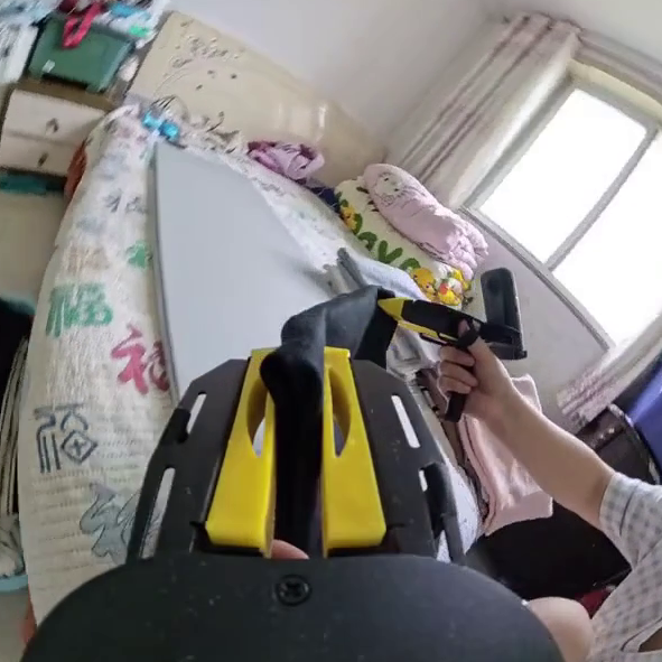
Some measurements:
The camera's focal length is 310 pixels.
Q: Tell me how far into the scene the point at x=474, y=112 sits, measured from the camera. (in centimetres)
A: Close to 200.0 cm.
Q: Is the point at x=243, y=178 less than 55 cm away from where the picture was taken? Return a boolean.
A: false
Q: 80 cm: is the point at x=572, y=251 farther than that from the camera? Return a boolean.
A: true
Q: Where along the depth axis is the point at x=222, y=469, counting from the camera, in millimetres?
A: I'd estimate 70 mm.
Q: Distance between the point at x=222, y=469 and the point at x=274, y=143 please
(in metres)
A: About 2.403 m, straight-line.
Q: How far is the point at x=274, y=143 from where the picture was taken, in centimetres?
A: I'd say 200.9 cm.
